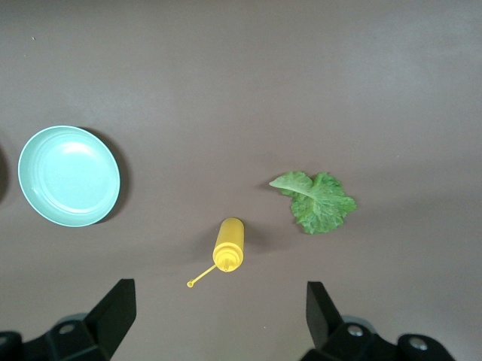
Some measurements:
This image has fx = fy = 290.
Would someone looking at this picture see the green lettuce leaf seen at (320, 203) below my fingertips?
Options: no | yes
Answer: no
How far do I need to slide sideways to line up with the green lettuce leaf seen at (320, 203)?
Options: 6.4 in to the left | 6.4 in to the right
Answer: 6.4 in to the right
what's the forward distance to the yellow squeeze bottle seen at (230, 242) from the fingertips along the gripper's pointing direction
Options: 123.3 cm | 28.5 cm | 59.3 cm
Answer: 28.5 cm
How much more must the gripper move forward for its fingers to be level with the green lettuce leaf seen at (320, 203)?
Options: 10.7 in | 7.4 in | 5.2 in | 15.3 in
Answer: 15.3 in
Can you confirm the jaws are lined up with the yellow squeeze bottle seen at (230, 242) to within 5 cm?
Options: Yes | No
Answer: No
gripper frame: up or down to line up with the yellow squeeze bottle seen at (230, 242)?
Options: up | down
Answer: down
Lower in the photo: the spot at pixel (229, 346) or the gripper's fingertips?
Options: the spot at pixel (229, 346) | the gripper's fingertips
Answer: the spot at pixel (229, 346)
